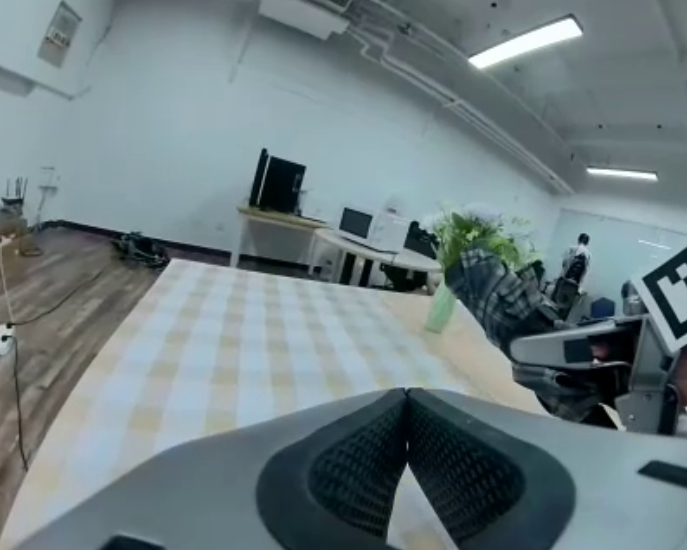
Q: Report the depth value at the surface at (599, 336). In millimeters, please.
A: Looks like 134mm.
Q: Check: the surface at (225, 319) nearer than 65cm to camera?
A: yes
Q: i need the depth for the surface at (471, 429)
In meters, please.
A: I'd say 0.07m.
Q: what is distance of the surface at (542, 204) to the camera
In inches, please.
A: 178in or so.
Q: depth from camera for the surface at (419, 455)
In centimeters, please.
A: Around 9cm.
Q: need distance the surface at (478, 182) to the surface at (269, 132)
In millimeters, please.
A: That's roughly 3453mm.
